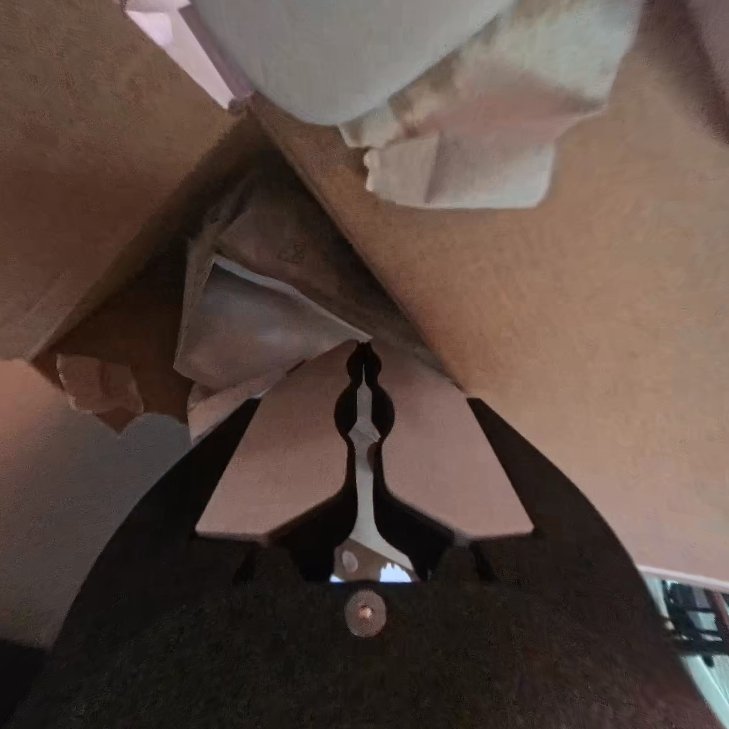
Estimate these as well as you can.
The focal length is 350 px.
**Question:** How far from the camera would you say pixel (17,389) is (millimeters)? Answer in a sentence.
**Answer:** The camera is separated from pixel (17,389) by 161 millimetres.

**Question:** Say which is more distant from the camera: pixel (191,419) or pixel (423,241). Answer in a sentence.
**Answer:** Out of pixel (191,419) and pixel (423,241), the one further from the camera is pixel (191,419).

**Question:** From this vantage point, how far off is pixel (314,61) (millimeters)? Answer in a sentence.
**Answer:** The z-distance from the camera to pixel (314,61) is 40 millimetres.

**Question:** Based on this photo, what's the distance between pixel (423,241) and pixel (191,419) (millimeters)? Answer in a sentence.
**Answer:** Measured in 3D, the distance from pixel (423,241) to pixel (191,419) is 108 millimetres.

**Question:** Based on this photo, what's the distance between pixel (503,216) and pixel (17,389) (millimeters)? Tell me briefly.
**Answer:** Straight-line distance, pixel (503,216) to pixel (17,389): 211 millimetres.

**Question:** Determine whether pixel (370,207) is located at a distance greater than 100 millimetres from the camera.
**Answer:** No

